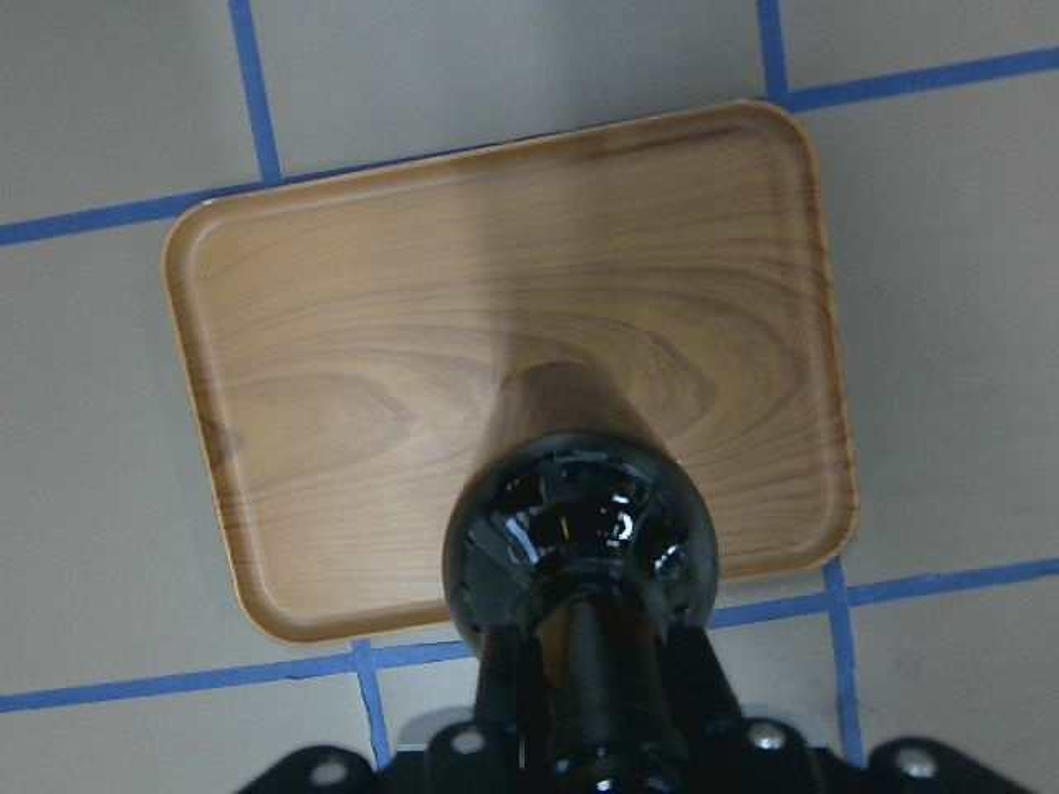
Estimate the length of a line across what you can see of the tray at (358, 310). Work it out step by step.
Actual size ≈ 31.3 cm
Edge pixels: (202, 436), (834, 325)
Size in pixels = √((834 − 202)² + (436 − 325)²) = 642 px
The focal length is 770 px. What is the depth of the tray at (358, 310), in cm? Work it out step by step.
Distance from the camera = focal length × actual size ÷ size in pixels = 770 × 31.3 ÷ 642 = 37.5 cm
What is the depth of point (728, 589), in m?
0.387
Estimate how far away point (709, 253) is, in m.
0.362
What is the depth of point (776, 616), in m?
0.387
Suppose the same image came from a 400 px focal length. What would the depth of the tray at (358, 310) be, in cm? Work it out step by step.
Distance from the camera = focal length × actual size ÷ size in pixels = 400 × 31.3 ÷ 642 = 19.5 cm
